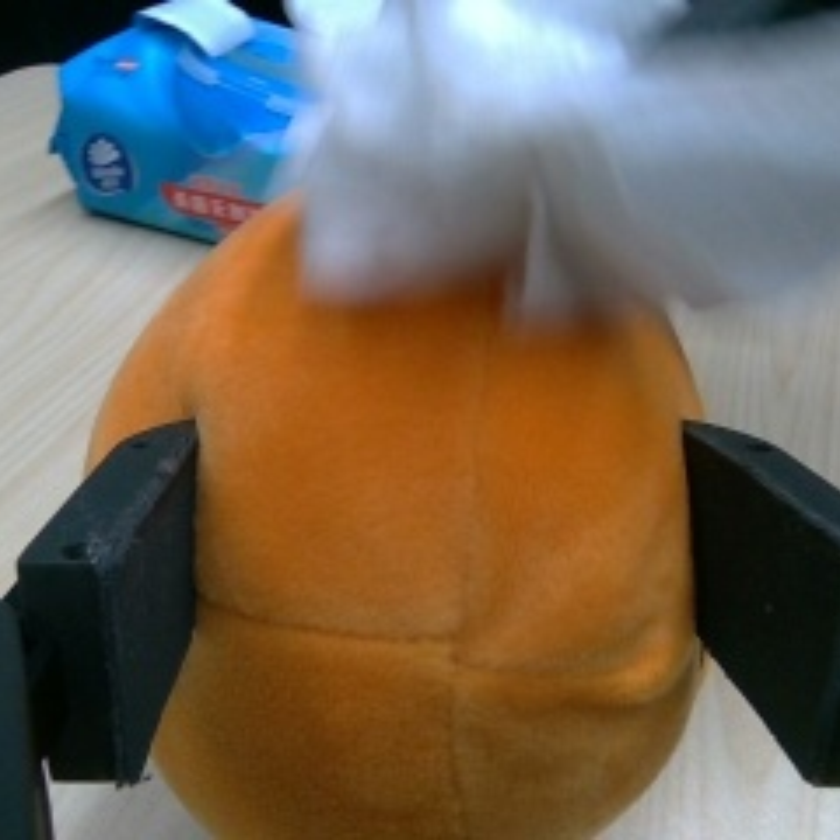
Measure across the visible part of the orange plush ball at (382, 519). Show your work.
Real span ≈ 5.7 cm
Endpoints: (197, 519), (687, 519)
Apparent span = 687 − 197 = 490 px
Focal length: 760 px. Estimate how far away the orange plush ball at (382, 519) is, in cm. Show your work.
Distance = focal length × real span / apparent span = 760 × 5.7 / 490 = 8.8 cm
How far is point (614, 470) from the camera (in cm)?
8.4
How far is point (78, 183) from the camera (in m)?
0.364
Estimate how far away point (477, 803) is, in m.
0.083
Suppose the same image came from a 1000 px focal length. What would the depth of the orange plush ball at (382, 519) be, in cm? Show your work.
Distance = focal length × real span / apparent span = 1000 × 5.7 / 490 = 11.6 cm
